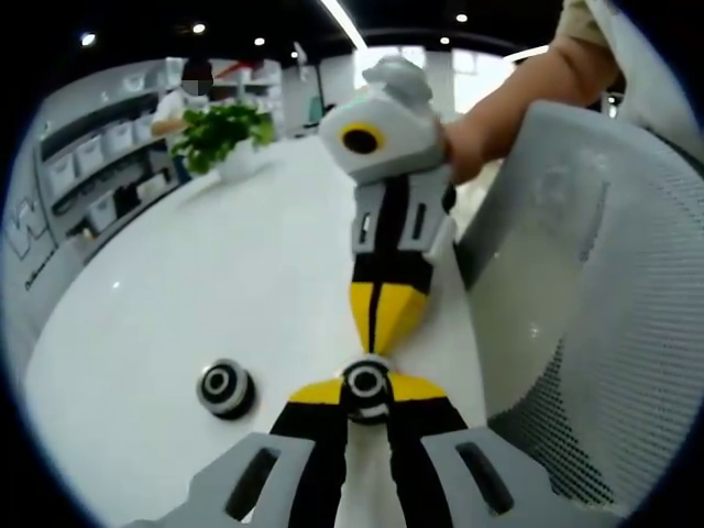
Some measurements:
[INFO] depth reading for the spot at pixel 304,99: 141.4 in
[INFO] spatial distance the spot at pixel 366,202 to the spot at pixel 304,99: 192.4 in
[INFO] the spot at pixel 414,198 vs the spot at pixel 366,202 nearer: the spot at pixel 414,198
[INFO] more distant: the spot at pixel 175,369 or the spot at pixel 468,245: the spot at pixel 468,245
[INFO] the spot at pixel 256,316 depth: 7.6 in
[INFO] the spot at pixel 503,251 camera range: 7.6 in
